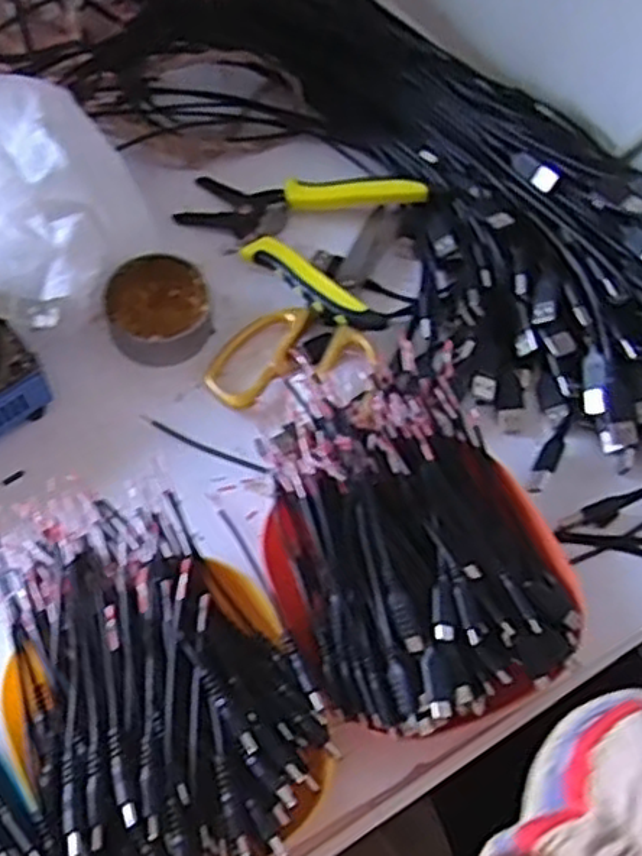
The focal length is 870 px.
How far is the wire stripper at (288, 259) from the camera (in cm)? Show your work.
Endpoints: (197, 185), (428, 186)
Real size ≈ 14.3 cm
Size in pixels = √((428 - 197)² + (186 - 185)²) = 231 px
Distance from the camera = focal length · real size / size in pixels = 870 · 14.3 / 231 = 53.9 cm
